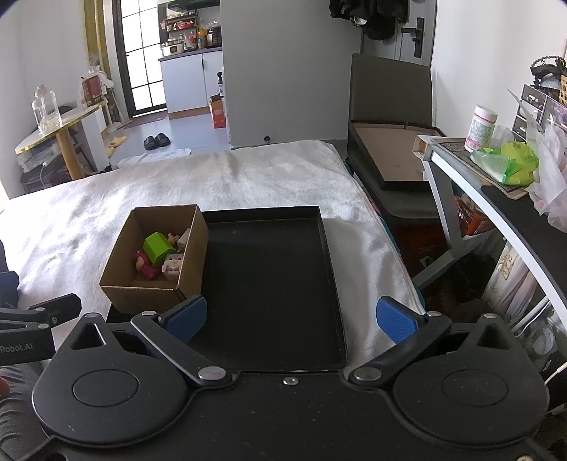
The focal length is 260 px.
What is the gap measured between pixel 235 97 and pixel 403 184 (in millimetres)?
1304

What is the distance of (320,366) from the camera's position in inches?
13.56

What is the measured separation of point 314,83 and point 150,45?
7.642ft

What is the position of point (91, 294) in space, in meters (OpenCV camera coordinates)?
(-0.405, 0.126, 0.413)

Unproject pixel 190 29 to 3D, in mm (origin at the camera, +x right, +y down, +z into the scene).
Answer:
(-1120, -2267, 2142)

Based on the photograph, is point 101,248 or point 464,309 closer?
point 101,248

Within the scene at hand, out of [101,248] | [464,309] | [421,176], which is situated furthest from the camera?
[421,176]

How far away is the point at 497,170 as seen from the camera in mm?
300

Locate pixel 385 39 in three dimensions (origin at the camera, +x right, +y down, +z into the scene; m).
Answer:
(0.497, -1.010, 1.040)

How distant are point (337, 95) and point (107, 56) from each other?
2880 mm

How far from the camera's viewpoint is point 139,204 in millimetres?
655

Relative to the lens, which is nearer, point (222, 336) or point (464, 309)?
point (222, 336)

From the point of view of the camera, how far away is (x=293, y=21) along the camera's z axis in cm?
122.8

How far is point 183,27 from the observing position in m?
2.104

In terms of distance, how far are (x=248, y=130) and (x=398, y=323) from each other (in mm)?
1780

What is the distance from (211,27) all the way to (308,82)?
1.723m

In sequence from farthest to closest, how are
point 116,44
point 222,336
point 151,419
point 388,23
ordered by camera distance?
1. point 116,44
2. point 388,23
3. point 222,336
4. point 151,419

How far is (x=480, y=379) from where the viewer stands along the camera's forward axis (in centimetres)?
4.4

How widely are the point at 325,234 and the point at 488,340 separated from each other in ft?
1.424

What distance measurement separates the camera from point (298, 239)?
0.532 m

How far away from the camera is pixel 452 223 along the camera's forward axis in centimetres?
56.4

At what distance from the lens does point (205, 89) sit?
94.52 inches
